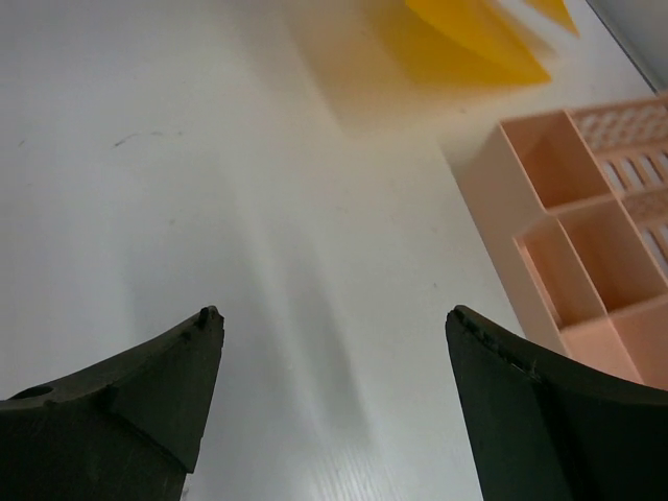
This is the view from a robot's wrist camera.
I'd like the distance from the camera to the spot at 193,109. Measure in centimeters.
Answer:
39.2
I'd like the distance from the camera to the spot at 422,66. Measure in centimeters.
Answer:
44.4
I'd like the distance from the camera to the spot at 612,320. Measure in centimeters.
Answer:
32.4
